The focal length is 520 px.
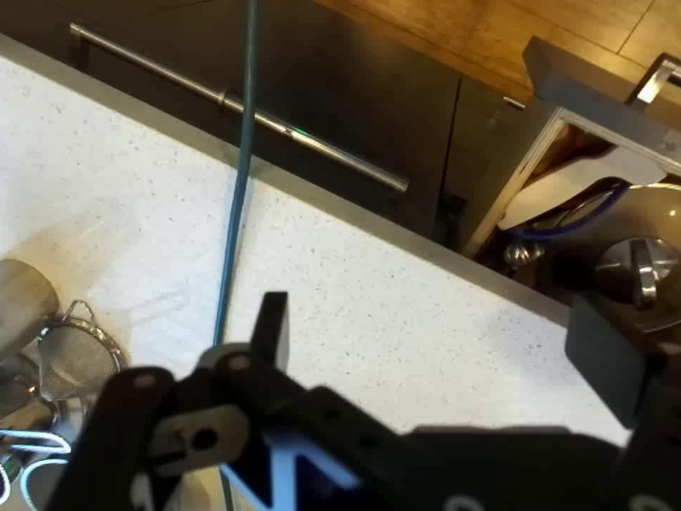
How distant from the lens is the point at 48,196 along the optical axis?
0.462 meters

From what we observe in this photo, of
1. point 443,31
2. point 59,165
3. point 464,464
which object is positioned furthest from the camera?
point 443,31

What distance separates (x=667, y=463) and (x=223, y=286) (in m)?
0.405

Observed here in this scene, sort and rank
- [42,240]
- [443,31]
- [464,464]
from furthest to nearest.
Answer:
1. [443,31]
2. [42,240]
3. [464,464]

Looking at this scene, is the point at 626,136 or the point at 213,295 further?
the point at 213,295

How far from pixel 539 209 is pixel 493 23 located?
2.733ft

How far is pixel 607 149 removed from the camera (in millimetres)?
469

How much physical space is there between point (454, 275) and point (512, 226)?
0.136 m

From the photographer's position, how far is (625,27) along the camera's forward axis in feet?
3.710

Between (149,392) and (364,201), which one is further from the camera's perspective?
(364,201)

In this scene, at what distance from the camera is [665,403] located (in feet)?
0.316

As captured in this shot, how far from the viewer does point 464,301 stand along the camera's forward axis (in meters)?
0.415

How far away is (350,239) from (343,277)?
0.121ft

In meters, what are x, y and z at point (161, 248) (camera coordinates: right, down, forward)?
(-0.160, -0.006, 0.461)

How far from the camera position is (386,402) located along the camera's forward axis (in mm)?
491

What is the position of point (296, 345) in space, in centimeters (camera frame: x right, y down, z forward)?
(-4.1, 8.3, 48.1)

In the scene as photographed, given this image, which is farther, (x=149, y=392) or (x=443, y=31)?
(x=443, y=31)

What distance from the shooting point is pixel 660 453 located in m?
0.082

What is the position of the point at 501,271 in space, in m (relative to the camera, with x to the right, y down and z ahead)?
(0.168, 0.017, 0.547)

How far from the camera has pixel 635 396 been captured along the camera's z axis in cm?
12.9

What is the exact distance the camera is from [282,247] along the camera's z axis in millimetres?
430

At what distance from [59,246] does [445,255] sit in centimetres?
35.9

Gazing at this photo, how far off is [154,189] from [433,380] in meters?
0.290
